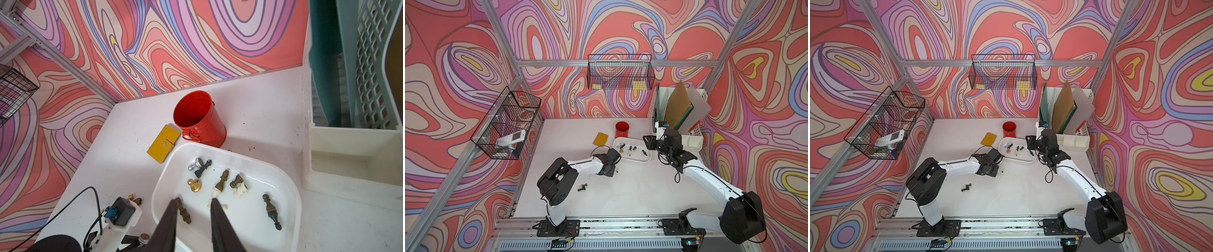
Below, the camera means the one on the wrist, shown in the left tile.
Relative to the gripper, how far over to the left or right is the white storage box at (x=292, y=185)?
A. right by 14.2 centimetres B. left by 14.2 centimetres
A.
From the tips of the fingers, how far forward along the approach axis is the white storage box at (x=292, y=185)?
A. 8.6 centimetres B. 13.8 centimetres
A.
